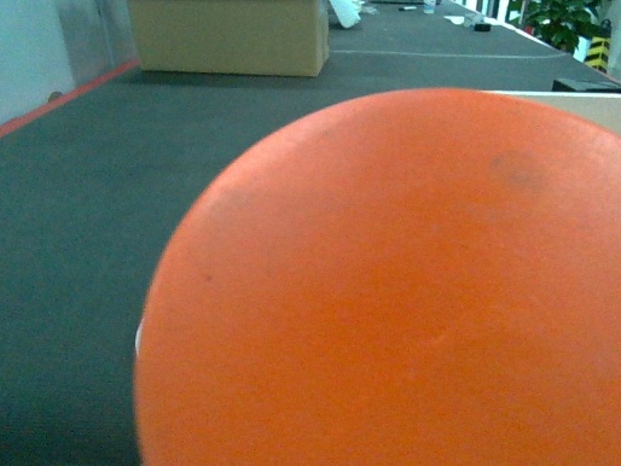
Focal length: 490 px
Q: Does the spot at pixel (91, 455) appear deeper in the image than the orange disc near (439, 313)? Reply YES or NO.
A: YES
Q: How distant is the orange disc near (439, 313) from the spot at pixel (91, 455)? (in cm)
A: 38.5 centimetres
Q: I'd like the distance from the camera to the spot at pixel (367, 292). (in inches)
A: 2.5 inches
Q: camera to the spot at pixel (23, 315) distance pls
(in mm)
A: 458 millimetres
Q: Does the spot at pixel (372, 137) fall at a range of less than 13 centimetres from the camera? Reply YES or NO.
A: YES
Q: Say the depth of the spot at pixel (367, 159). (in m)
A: 0.075 metres
